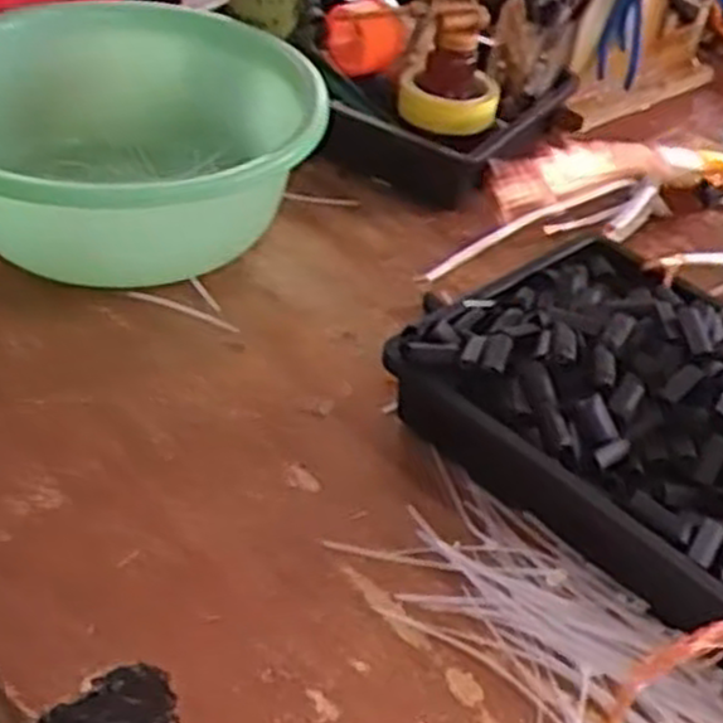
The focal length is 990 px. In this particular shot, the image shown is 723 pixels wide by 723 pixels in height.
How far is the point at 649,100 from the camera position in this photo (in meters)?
1.085

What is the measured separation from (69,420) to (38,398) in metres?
0.027

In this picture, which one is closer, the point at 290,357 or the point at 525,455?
the point at 525,455

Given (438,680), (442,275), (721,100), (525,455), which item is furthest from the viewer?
(721,100)

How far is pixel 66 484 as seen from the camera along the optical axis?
60.0 centimetres

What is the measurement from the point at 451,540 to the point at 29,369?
297mm

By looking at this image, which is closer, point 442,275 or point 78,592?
point 78,592

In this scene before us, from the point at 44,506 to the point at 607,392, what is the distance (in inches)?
13.45

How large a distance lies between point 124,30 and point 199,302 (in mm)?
242

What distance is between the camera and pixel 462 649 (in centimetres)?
54.6

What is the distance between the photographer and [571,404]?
598 mm

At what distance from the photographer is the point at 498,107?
0.940 meters

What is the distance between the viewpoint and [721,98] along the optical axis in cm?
113.4

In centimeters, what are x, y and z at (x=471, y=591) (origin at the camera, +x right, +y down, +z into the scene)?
(6.3, 13.2, 56.9)

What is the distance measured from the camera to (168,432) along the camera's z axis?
2.122 ft

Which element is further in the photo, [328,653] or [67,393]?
[67,393]

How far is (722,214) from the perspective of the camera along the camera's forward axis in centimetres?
92.4

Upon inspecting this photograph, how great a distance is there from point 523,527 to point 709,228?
1.478 feet

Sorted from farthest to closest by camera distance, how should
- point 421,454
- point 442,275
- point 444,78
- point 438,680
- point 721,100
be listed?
1. point 721,100
2. point 444,78
3. point 442,275
4. point 421,454
5. point 438,680

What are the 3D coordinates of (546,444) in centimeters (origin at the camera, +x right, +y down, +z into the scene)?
(11.0, 4.9, 58.7)

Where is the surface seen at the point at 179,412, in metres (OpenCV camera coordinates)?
(-0.120, 0.034, 0.662)

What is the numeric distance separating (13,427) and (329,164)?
0.381m

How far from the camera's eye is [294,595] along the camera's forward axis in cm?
56.1
